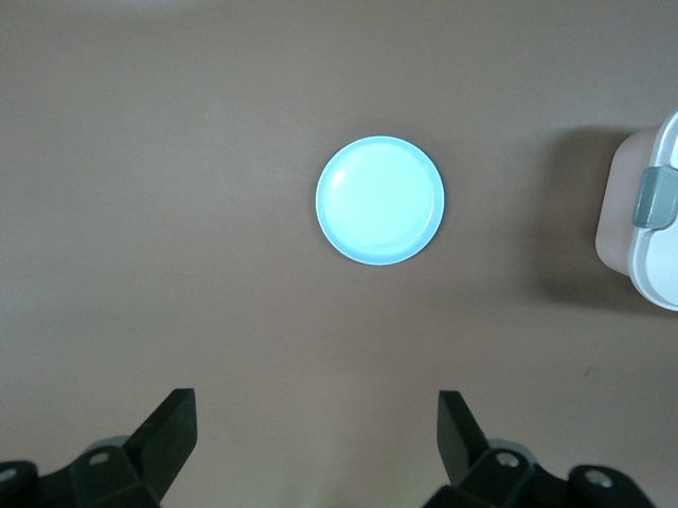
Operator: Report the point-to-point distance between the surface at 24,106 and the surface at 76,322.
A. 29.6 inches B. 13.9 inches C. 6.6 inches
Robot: B.
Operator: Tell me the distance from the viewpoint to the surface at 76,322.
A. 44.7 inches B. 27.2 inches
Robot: B.
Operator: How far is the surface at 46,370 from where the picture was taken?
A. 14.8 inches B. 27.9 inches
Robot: B.
